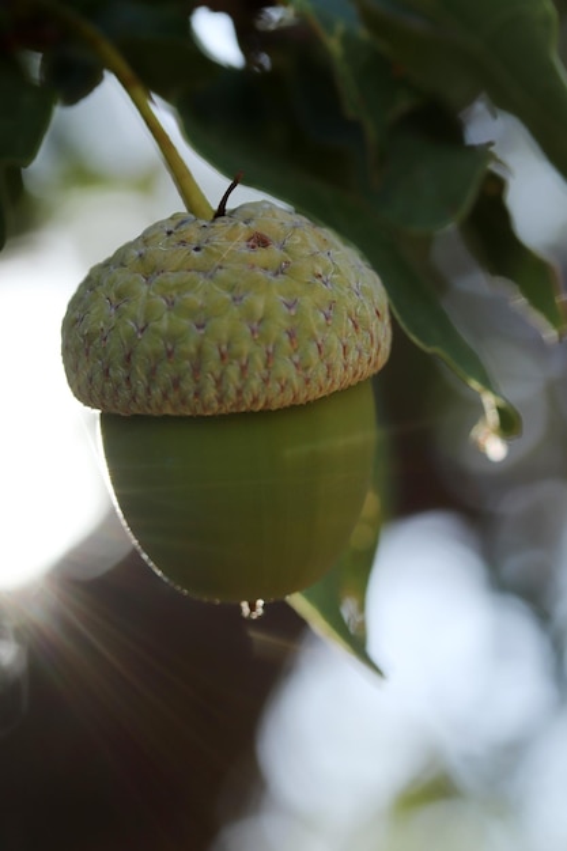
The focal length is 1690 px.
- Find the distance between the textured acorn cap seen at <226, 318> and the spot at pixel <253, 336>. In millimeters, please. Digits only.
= 2
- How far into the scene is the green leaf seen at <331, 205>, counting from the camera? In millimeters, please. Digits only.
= 120
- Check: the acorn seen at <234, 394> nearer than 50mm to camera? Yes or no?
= no
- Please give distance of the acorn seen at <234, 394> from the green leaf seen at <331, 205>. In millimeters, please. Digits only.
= 21
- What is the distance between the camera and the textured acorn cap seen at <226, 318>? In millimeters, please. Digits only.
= 105
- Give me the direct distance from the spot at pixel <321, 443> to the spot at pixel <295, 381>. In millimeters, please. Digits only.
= 6
